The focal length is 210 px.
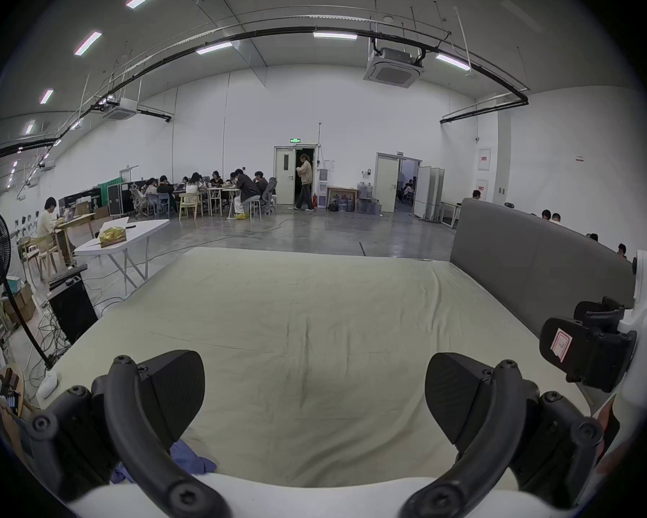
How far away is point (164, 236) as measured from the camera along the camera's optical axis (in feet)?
10.559

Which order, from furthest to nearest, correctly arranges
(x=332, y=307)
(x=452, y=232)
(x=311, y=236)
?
1. (x=452, y=232)
2. (x=311, y=236)
3. (x=332, y=307)

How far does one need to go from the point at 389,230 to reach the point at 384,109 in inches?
187.73

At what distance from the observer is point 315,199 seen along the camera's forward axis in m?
6.891

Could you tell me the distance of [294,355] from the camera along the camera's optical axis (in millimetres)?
577

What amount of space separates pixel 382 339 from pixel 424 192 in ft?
22.605

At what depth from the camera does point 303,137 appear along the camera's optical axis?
6212 millimetres

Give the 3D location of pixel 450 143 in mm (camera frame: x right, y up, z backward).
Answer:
(4865, 4360, -6080)

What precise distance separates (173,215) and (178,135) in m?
3.813

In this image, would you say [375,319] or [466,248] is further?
[466,248]

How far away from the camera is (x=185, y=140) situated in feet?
19.190

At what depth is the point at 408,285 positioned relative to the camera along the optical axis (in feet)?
3.364

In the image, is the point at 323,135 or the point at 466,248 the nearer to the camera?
the point at 466,248

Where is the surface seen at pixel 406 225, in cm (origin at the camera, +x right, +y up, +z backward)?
(234.8, 94.9, -546.8)

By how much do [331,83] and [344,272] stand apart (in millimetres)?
7476

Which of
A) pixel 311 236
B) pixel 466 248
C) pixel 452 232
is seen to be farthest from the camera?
pixel 452 232

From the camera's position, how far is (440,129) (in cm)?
591.4

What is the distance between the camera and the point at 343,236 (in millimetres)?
3871

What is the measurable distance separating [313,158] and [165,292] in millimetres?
6756

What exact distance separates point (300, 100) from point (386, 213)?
16.397ft

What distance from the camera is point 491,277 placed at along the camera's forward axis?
0.960 metres

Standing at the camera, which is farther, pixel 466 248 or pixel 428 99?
pixel 428 99

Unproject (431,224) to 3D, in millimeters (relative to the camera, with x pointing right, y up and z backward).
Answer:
(3505, 1120, -6038)
